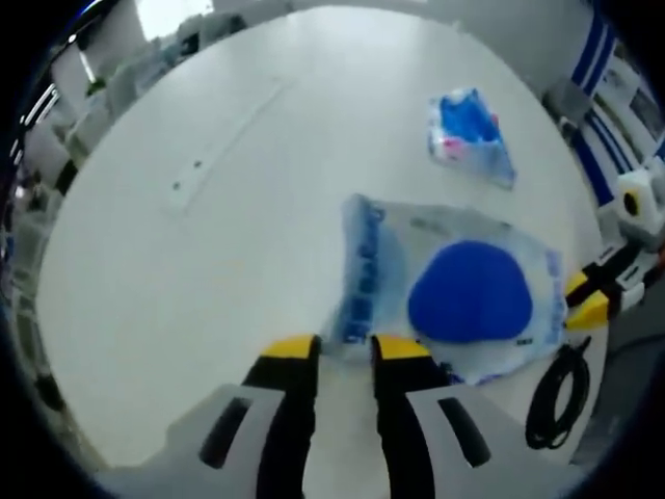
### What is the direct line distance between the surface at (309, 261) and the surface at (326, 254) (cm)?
About 1.4 cm, straight-line.

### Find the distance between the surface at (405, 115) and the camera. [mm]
The surface at (405, 115) sits about 227 mm away.

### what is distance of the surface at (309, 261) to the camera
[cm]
Depth: 15.4 cm.

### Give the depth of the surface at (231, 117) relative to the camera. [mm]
About 226 mm.

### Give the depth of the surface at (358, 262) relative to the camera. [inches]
5.1 in, roughly.

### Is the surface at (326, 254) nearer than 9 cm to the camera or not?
no

